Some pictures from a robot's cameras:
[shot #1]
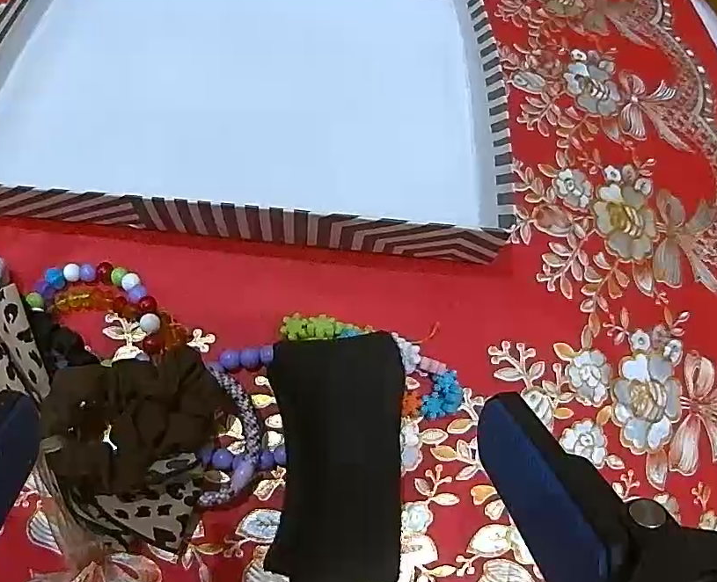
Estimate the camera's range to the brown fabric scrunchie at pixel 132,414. 20.5 cm.
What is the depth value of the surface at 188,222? 25.4 cm.
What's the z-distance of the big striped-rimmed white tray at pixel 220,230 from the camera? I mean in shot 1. 25.9 cm.
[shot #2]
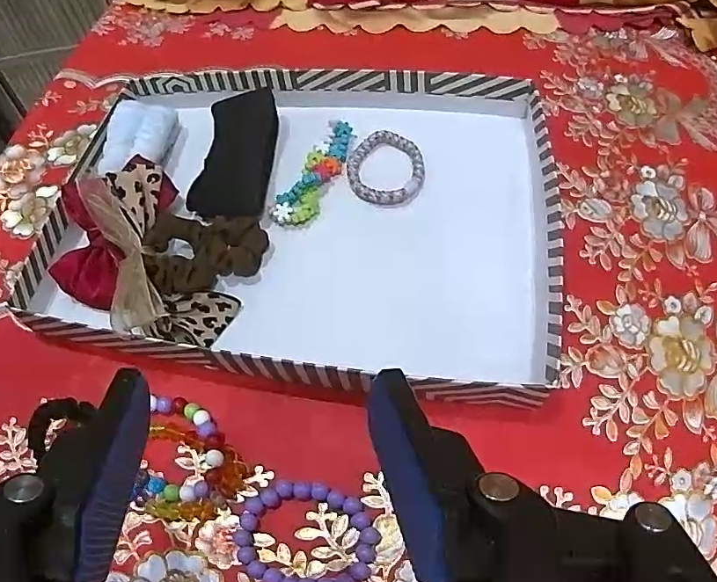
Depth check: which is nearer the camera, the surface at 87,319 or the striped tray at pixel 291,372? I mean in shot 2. The striped tray at pixel 291,372.
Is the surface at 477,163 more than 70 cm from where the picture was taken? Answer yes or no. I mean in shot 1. No.
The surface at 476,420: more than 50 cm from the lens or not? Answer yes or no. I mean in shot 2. No.
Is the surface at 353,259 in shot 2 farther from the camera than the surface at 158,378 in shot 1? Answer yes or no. Yes.
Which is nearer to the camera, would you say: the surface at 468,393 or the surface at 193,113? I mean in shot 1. The surface at 468,393.
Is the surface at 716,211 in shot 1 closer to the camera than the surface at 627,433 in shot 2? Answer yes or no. No.
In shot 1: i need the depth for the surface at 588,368 26.3 cm.
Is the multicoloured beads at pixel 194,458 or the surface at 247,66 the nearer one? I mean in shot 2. The multicoloured beads at pixel 194,458.
